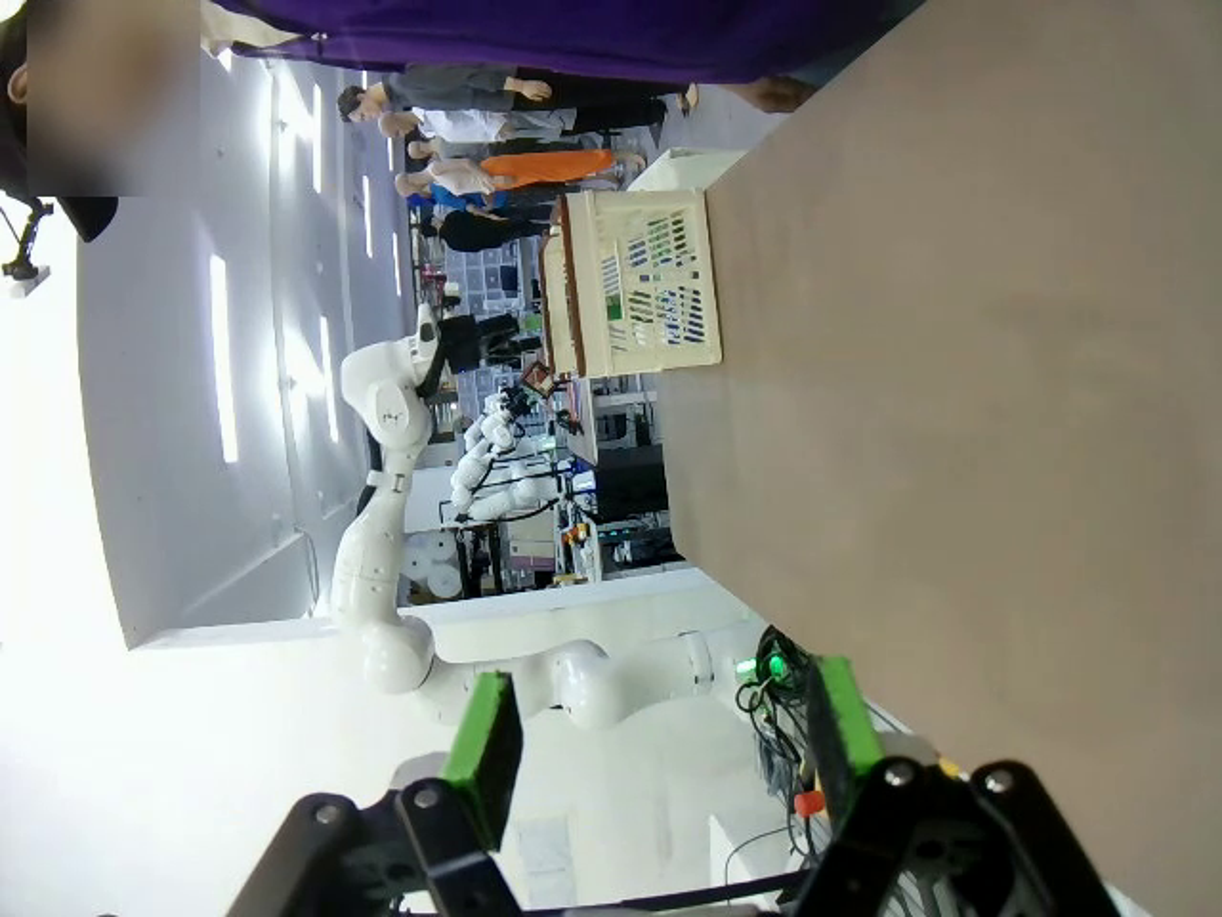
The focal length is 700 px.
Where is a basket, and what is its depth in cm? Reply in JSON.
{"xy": [650, 287], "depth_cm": 86.0}
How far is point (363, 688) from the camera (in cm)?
185.1
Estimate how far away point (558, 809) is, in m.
1.974
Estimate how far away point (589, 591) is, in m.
2.022
